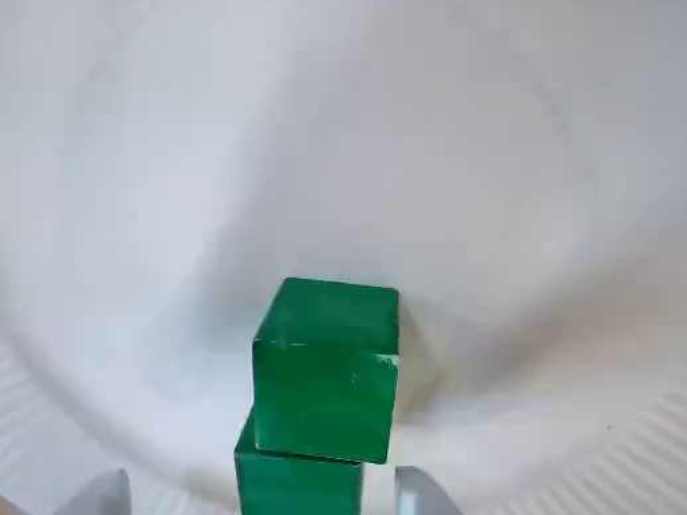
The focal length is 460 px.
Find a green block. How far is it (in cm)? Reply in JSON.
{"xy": [325, 343], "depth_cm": 6.8}
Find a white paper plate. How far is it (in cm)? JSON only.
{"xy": [134, 145], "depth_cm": 8.1}
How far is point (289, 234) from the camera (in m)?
0.084
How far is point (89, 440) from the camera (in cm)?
11.6
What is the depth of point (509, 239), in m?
0.080
